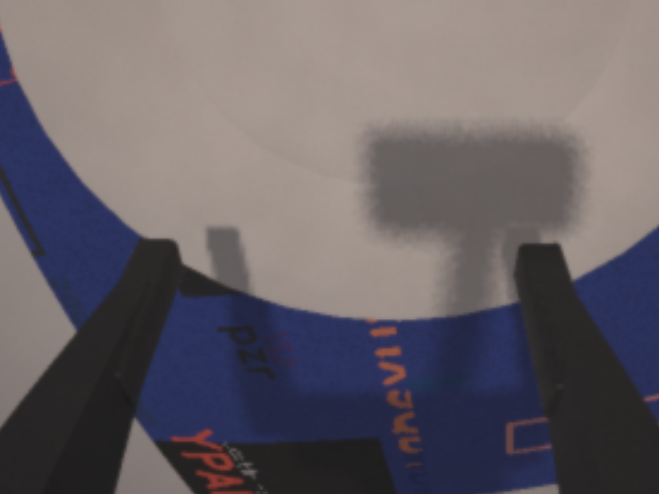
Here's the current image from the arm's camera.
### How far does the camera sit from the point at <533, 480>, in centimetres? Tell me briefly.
Depth: 31.6 centimeters.

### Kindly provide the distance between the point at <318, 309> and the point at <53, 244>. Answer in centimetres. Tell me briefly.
Close to 10.9 centimeters.

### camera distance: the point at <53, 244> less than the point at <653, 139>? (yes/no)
no

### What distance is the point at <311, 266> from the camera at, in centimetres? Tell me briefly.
20.3 centimeters or so.

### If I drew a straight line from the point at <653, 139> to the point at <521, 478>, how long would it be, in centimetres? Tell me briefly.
~22.2 centimeters

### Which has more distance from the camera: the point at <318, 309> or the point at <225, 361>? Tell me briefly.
That's the point at <225, 361>.

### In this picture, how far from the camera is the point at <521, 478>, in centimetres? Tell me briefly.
31.4 centimeters, roughly.

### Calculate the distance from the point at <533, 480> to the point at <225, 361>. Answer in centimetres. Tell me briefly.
Estimated: 18.7 centimeters.

